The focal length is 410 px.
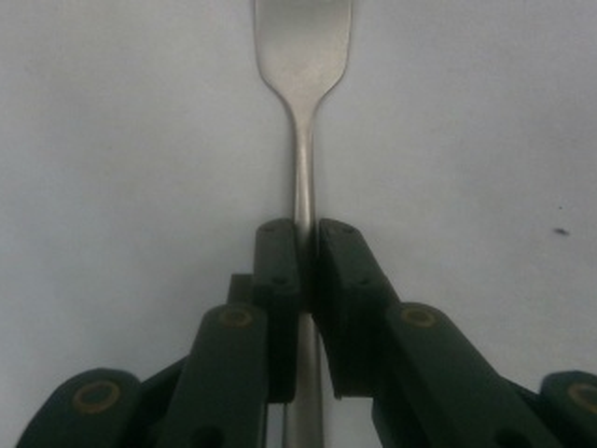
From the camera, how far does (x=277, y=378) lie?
0.231 feet

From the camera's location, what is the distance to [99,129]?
101mm

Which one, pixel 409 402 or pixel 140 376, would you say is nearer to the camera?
pixel 409 402

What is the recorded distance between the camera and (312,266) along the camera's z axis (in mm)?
92

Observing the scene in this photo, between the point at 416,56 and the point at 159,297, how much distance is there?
92 millimetres

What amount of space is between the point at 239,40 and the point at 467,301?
3.61 inches

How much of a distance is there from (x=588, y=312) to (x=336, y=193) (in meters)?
0.08

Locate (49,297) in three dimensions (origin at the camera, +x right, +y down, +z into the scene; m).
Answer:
(-0.068, 0.020, 0.106)

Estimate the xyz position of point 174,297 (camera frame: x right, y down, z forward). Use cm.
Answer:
(-3.4, 2.0, 10.8)

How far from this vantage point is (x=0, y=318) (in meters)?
0.10

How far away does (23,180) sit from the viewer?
0.10 m

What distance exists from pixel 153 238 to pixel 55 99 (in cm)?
4.3

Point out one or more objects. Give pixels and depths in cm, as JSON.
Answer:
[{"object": "white table", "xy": [62, 140], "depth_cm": 10.1}]

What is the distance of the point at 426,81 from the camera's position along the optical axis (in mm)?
106

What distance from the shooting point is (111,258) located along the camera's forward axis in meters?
0.11

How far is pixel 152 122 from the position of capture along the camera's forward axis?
0.334ft

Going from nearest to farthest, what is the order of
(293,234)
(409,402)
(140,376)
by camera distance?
(409,402) → (293,234) → (140,376)

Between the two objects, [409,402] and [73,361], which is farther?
[73,361]
